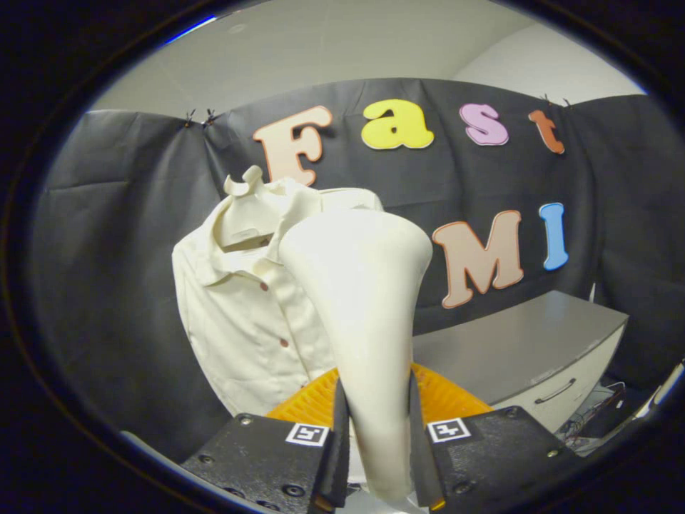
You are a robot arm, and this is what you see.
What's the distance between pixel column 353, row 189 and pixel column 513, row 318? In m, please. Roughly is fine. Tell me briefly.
The distance is about 0.52 m.
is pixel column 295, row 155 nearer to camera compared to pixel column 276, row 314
No.
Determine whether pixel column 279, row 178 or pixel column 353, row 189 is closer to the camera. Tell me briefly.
Pretty sure it's pixel column 353, row 189.
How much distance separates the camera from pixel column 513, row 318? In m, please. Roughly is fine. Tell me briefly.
Maybe 0.44 m.
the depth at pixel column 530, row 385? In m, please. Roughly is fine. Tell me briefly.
It's 0.21 m away.
